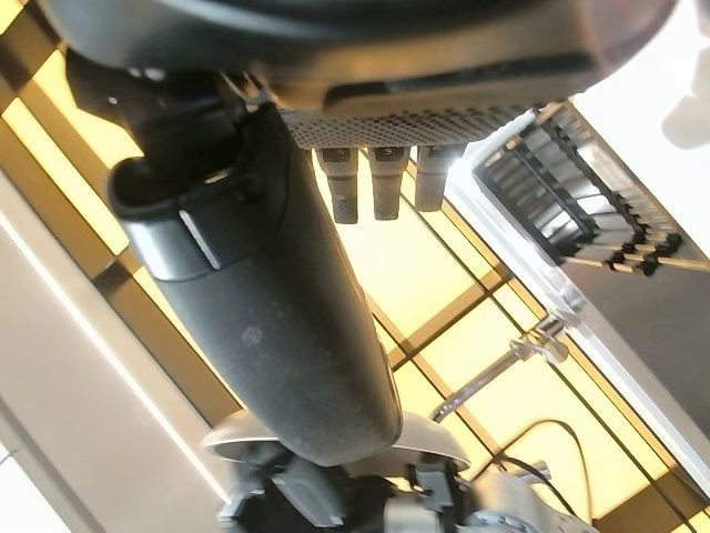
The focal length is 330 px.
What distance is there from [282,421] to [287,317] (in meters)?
0.027

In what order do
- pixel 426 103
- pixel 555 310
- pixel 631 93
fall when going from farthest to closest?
pixel 555 310 > pixel 631 93 > pixel 426 103

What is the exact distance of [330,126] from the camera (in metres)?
0.088

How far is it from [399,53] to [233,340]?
5.1cm

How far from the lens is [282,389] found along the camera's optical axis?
0.068m

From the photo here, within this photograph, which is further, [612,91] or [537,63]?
[612,91]

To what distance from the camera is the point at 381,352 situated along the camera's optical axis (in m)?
0.083

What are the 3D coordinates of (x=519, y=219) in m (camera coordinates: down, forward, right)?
(-0.093, 0.537, 0.264)

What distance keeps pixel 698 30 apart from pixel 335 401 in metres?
0.191

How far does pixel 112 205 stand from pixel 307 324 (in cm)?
3.6

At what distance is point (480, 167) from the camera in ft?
1.720

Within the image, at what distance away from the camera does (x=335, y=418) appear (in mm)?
76

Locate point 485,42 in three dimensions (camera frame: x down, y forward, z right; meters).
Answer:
(-0.029, 0.041, 0.016)

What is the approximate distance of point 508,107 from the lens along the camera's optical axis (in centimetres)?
6.8

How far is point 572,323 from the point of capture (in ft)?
1.864

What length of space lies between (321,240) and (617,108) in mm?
209

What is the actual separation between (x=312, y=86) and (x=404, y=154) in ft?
0.321

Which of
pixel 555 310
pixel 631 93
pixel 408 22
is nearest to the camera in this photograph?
pixel 408 22

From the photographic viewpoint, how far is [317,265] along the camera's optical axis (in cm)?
6.2

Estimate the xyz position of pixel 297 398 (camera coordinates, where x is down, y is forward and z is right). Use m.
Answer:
(0.025, 0.070, -0.012)

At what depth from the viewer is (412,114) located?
79 mm

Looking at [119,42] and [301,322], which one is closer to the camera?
[119,42]
